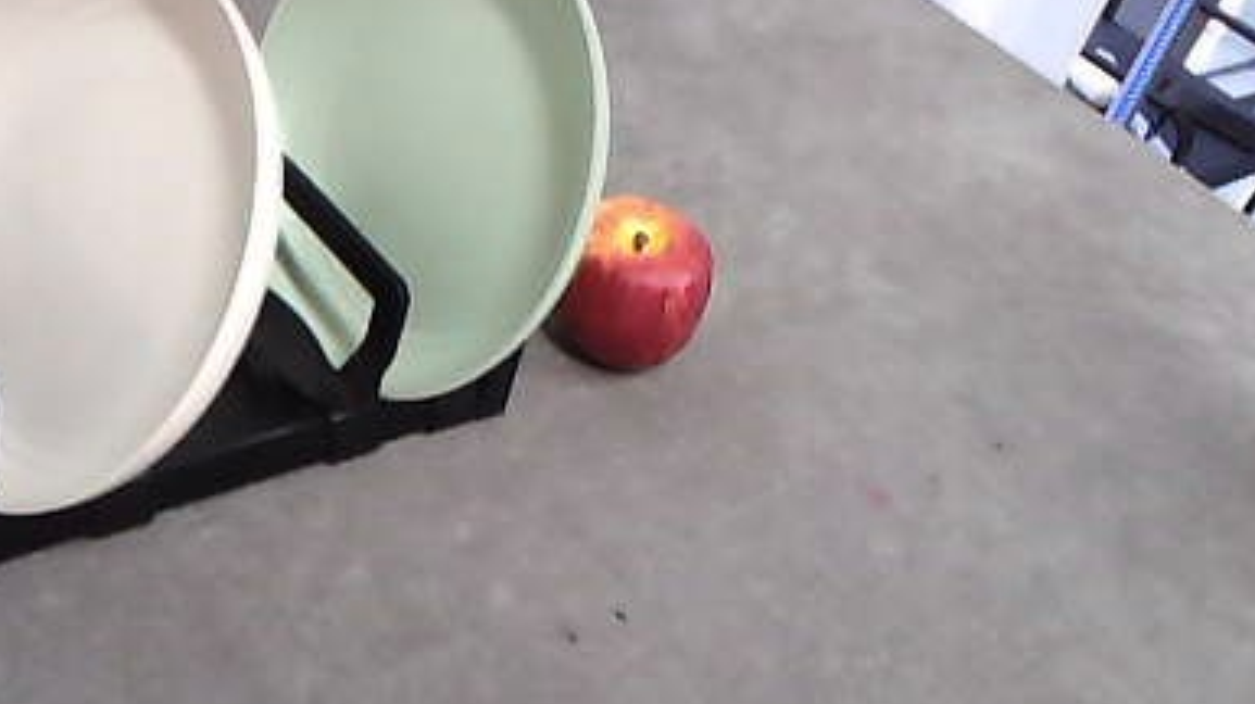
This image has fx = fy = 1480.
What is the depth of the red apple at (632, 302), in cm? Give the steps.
Actual size ≈ 7.5 cm
Opposite edges: (606, 367), (671, 210)
Size in pixels = sqrt((671 - 606)^2 + (367 - 210)^2) = 170 px
Depth = focal length * actual size / size in pixels = 1480 * 7.5 / 170 = 65.3 cm
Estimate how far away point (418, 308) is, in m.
0.60
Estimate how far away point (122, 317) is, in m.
0.51
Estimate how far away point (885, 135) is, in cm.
91.7
